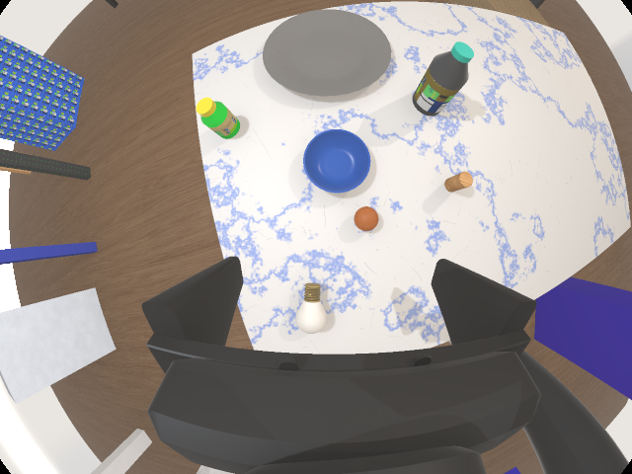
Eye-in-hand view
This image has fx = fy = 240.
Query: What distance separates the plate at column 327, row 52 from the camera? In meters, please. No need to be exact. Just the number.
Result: 0.38
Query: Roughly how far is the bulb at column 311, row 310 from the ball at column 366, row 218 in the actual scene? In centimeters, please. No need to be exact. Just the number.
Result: 16
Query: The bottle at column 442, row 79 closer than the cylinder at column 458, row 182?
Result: Yep.
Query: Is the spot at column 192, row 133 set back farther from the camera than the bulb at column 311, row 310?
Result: Yep.
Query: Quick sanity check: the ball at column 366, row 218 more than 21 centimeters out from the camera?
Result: Yep.
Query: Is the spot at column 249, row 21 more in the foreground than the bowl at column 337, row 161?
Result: Nope.
